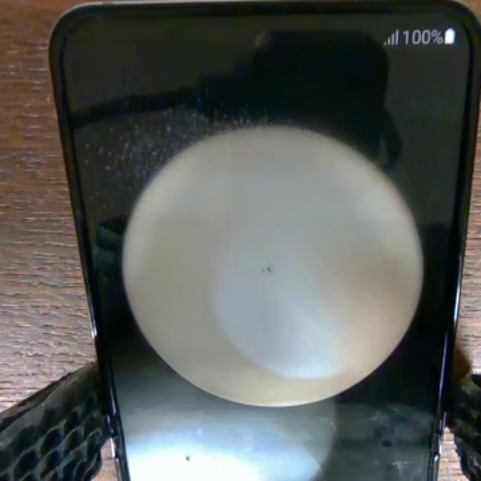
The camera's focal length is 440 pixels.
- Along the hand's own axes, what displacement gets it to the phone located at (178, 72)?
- 18 mm left; 66 mm up; 7 mm forward
